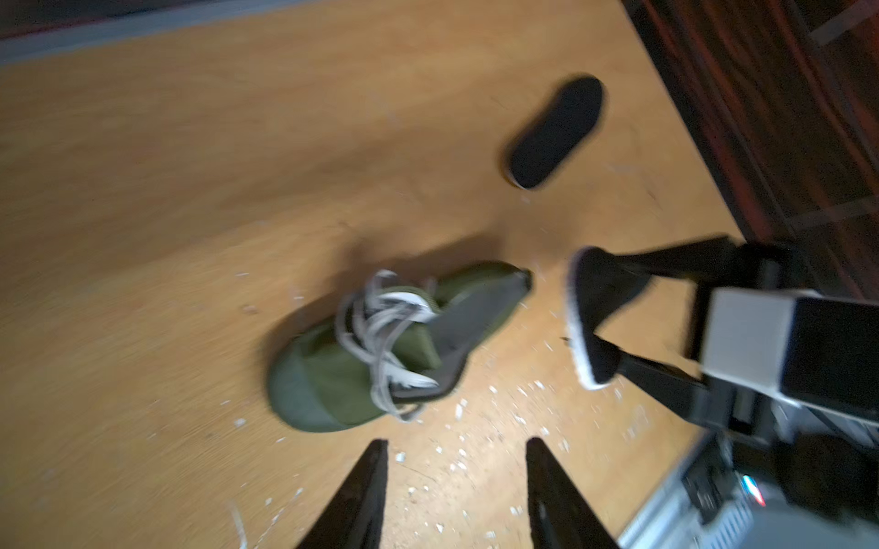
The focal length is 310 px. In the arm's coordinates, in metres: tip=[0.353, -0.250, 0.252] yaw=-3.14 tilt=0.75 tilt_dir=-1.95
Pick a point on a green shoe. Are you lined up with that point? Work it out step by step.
Green shoe: pixel (371, 363)
Where the gripper would land if lowered vertically: (382, 389)
Error right in the image ≈ -0.009 m
Error up in the image ≈ 0.019 m
Image right, in the arm's axes = (cos(yaw), sin(yaw)) = (cos(-3.14), sin(-3.14)) = (-1.000, -0.002)
Image up, in the arm's axes = (-sin(yaw), cos(yaw)) = (0.002, -1.000)
Move = error right × image right + error up × image up = -0.009 × (-1.000, -0.002) + 0.019 × (0.002, -1.000) = (0.009, -0.019) m
New position = tip + move = (0.353, -0.250) + (0.009, -0.019) = (0.362, -0.269) m
Distance to move = √(0.009² + (-0.019)²) = 0.021 m
Lined up (within 0.02 m)? 0.021 ≥ 0.02, so no
